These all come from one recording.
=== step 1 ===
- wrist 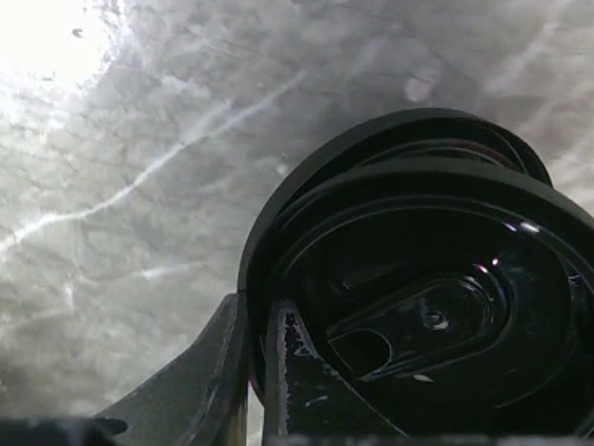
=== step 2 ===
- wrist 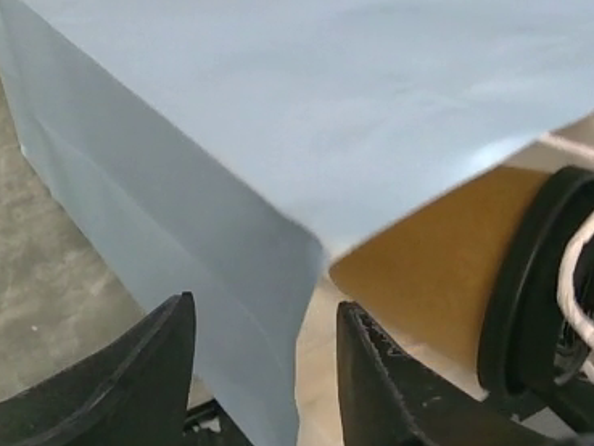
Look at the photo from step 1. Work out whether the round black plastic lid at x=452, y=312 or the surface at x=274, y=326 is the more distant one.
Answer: round black plastic lid at x=452, y=312
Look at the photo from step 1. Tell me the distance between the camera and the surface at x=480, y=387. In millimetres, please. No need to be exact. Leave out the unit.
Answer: 164
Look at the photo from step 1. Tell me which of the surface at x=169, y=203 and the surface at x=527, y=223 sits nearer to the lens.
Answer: surface at x=527, y=223
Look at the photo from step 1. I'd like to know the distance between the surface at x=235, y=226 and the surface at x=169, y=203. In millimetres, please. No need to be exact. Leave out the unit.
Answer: 22
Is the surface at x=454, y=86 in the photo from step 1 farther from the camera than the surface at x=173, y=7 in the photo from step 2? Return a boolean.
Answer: False
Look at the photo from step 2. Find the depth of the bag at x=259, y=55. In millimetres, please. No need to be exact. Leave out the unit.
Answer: 208
